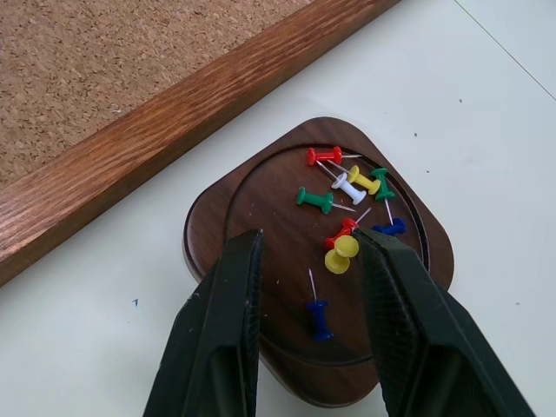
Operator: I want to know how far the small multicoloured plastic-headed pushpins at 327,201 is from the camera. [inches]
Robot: I'd estimate 5.4 inches.
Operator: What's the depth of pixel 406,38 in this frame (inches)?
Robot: The depth is 7.3 inches.
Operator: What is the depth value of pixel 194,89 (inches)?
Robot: Depth: 5.0 inches.
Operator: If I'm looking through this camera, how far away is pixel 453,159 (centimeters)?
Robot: Roughly 17.4 centimeters.
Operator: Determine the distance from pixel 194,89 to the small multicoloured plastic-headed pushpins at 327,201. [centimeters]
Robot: Approximately 6.7 centimeters.
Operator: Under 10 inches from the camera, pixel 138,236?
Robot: yes
